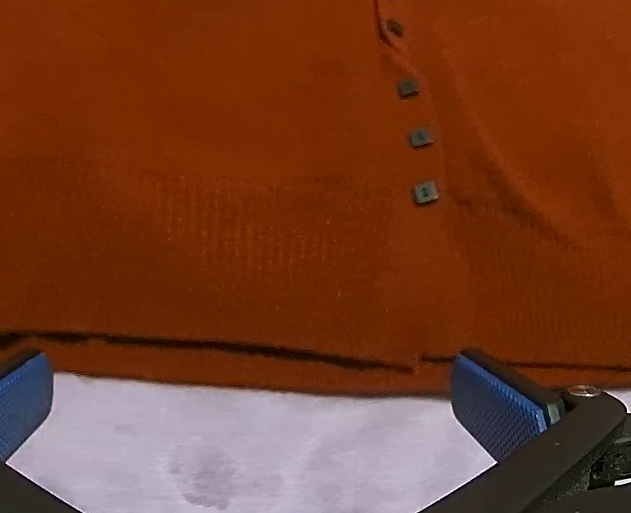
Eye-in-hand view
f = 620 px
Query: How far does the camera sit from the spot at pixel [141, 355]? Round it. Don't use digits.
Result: Twenty-two centimetres.
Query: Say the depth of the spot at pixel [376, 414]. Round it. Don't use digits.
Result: Twenty-three centimetres.
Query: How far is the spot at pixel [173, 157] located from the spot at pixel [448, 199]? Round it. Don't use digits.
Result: Twelve centimetres.
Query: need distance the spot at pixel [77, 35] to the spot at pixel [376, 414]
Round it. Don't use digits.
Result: Twenty-one centimetres.
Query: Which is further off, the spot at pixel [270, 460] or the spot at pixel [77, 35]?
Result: The spot at pixel [77, 35].
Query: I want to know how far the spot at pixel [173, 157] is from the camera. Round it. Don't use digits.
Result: Twenty-four centimetres.
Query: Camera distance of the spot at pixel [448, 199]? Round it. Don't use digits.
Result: Twenty-six centimetres.
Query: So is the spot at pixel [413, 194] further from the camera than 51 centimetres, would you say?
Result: No.
